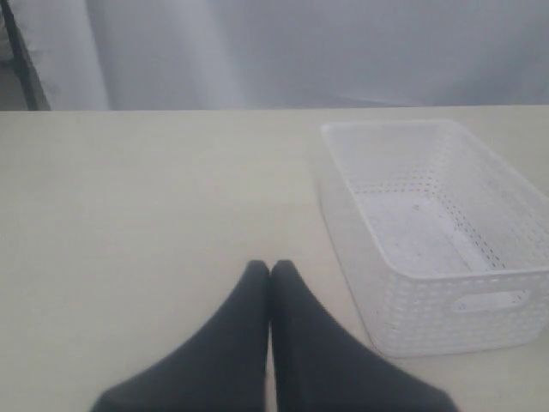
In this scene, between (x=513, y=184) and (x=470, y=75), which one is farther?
(x=470, y=75)

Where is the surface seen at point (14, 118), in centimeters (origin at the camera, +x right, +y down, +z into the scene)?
(-36.6, -9.6, 60.4)

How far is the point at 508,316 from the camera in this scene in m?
0.29

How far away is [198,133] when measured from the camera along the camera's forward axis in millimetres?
581

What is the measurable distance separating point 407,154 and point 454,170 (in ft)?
0.16

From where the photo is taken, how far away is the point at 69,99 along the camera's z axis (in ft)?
2.79

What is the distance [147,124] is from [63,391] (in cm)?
39.3

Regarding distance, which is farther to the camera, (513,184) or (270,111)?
(270,111)

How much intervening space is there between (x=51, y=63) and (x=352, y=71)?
0.57 metres

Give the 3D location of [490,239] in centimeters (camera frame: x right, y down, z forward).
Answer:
(19.5, 4.7, 38.3)

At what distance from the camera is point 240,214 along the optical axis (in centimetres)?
43.6

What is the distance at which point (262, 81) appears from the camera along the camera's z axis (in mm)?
801

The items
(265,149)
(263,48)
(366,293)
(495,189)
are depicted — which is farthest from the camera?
(263,48)

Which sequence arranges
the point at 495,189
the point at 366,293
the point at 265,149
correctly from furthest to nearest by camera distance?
the point at 265,149 > the point at 495,189 > the point at 366,293

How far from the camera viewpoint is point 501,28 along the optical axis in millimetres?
762

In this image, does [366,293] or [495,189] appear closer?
[366,293]

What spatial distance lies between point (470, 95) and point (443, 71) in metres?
0.08

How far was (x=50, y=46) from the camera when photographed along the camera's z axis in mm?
791

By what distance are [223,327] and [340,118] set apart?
0.58 m

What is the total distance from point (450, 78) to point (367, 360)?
0.86 meters

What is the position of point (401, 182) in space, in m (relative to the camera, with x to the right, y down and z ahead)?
(0.140, -0.005, 0.459)

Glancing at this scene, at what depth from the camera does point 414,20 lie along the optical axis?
749 millimetres

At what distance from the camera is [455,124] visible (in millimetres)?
422
